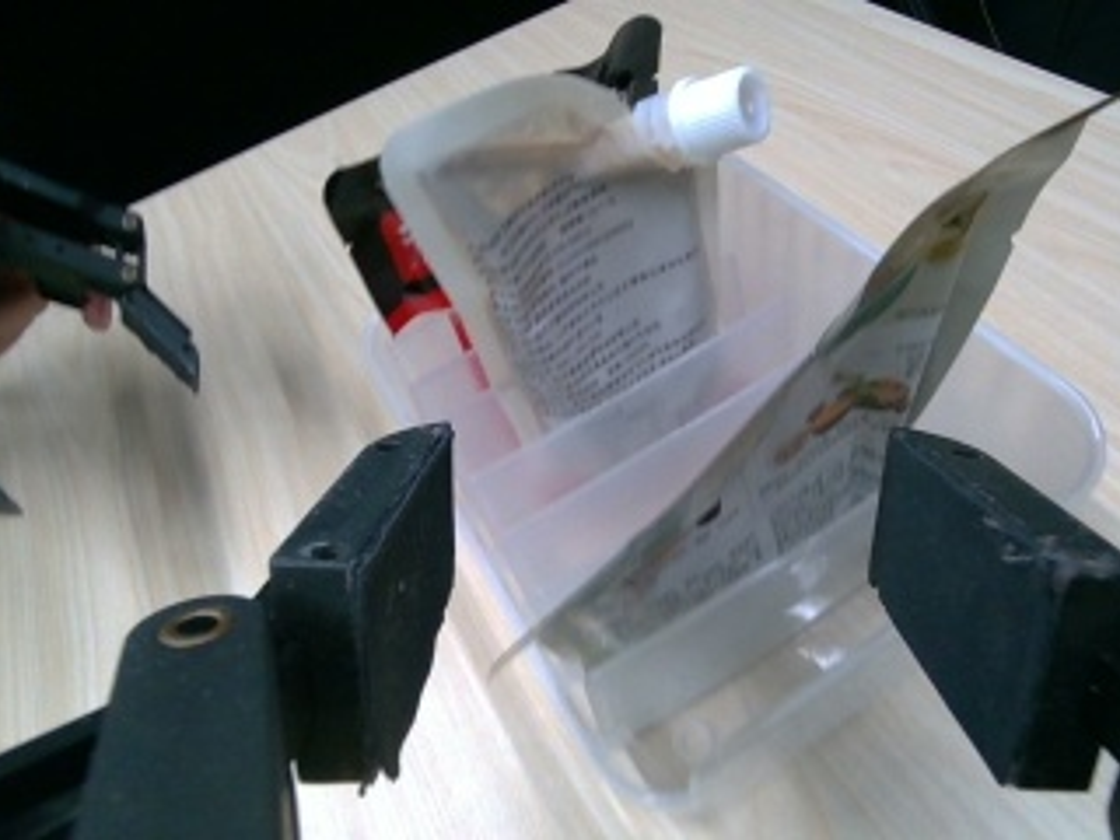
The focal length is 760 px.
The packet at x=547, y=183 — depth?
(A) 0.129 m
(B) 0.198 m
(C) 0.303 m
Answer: B
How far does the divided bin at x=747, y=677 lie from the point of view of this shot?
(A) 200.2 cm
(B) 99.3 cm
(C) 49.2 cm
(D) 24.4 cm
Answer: D
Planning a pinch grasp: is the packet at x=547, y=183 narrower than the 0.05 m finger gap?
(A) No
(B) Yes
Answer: A
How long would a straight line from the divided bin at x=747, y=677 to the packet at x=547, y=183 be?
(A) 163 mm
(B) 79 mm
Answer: A
